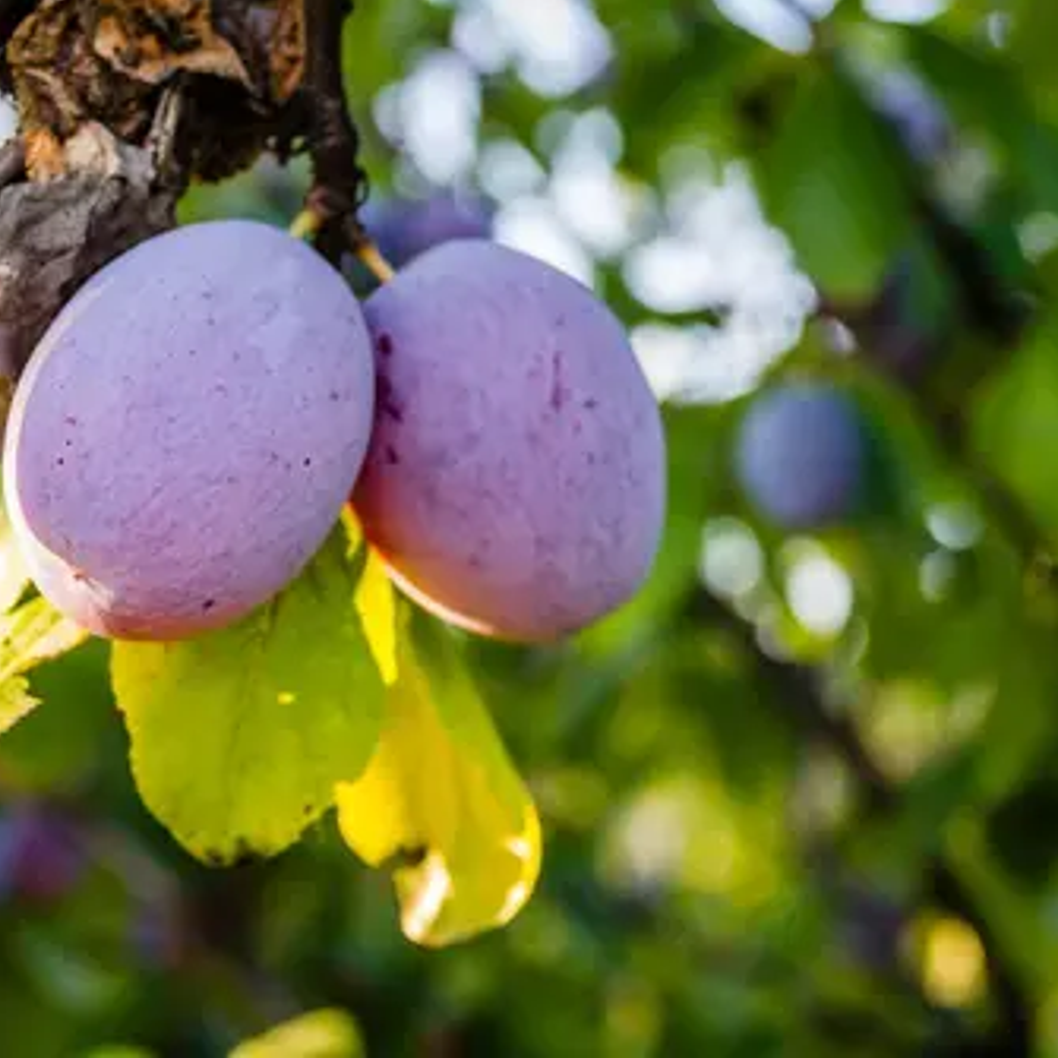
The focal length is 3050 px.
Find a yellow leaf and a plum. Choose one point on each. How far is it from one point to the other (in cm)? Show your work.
Yellow leaf: pixel (443, 800), depth ≈ 33.7 cm
Plum: pixel (187, 431), depth ≈ 29.4 cm
Offset across the image ≈ 4.7 cm
Depth offset = 33.7 − 29.4 = 4.3 cm
Total distance = √(offset across the image² + depth offset²) = √(4.7² + 4.3²) = 6.4 cm
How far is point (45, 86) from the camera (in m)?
0.315
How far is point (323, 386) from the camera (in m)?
0.299
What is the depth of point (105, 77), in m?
0.315
